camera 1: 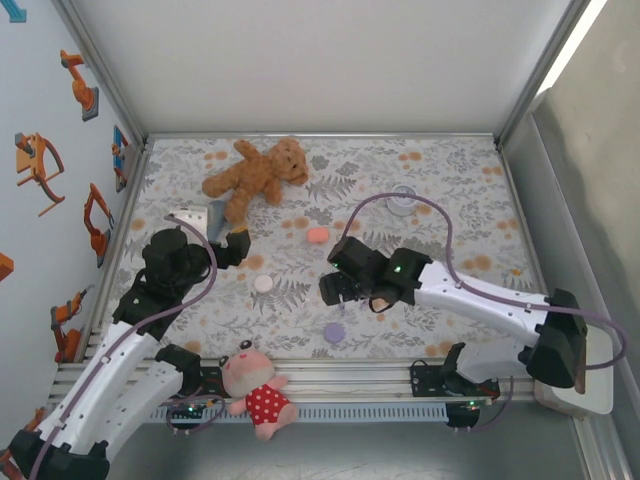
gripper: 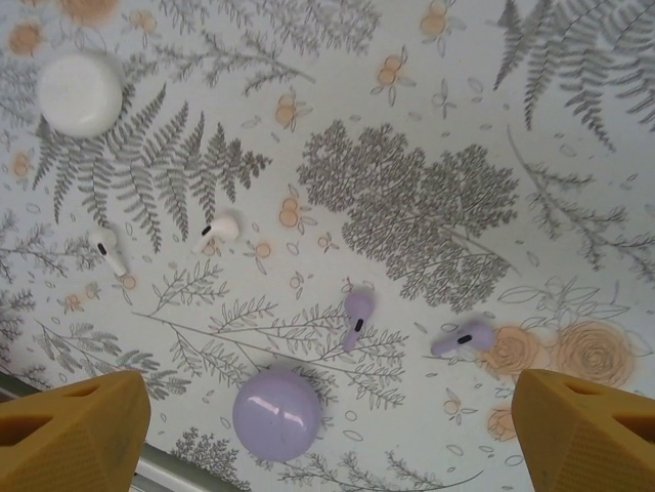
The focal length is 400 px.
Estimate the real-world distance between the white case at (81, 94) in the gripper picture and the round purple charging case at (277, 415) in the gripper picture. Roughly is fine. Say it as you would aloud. two hundred sixteen millimetres
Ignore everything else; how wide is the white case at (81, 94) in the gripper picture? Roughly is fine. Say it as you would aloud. forty-eight millimetres
